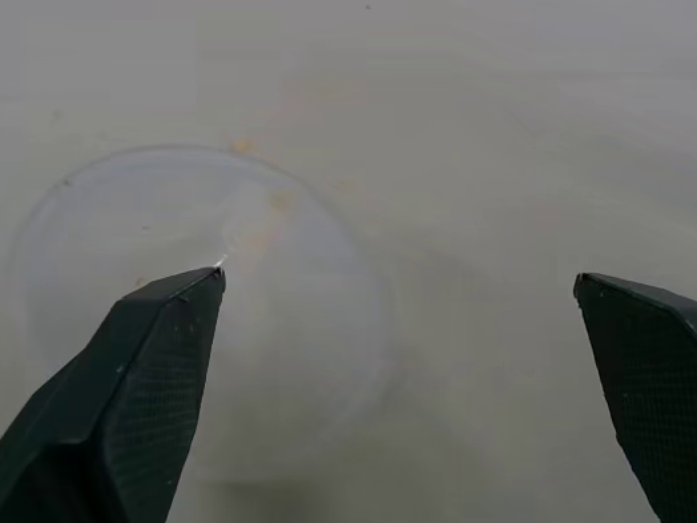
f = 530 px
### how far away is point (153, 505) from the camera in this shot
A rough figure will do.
Its depth is about 7 centimetres.

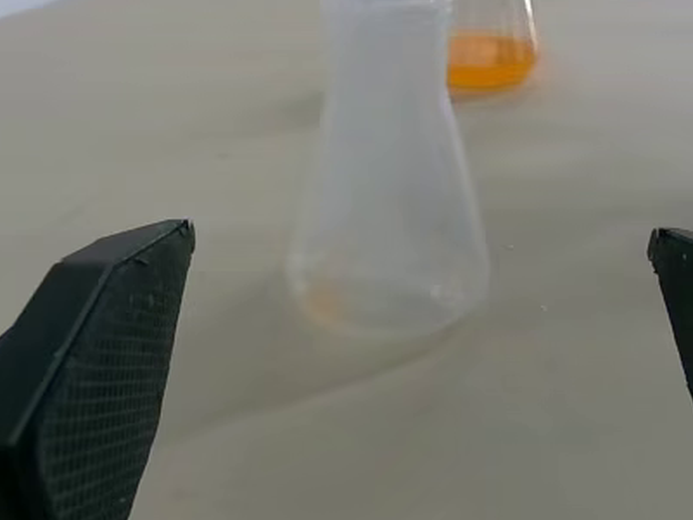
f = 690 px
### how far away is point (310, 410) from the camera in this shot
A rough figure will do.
Its depth is about 25 centimetres.

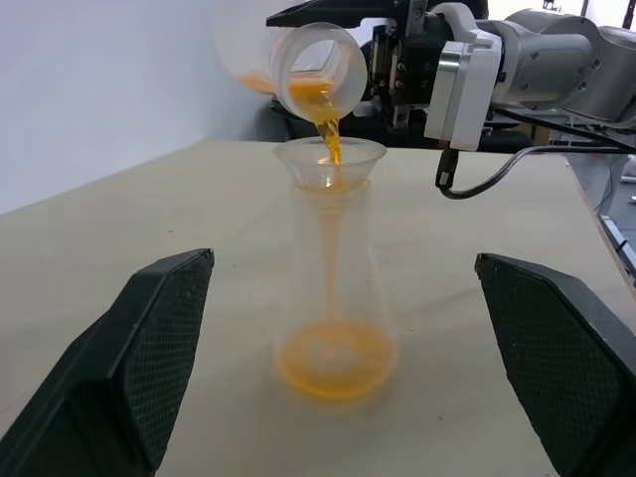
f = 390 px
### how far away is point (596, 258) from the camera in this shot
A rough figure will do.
Its depth is about 40 centimetres.

